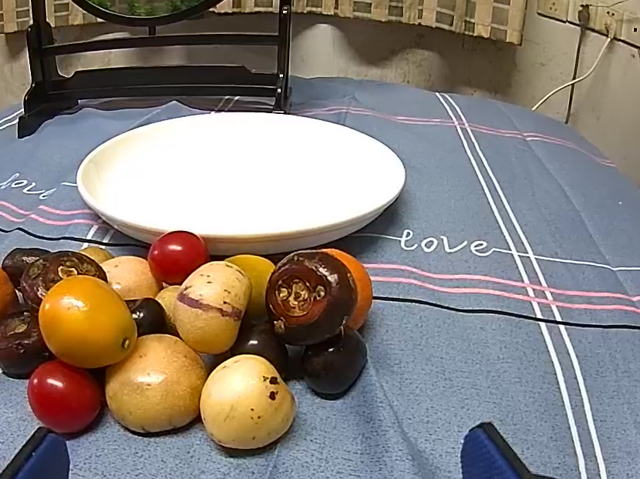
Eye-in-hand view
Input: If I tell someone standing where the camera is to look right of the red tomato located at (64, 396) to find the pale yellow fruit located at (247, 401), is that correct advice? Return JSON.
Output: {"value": "yes"}
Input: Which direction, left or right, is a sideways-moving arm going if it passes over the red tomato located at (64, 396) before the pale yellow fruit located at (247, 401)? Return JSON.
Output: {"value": "right"}
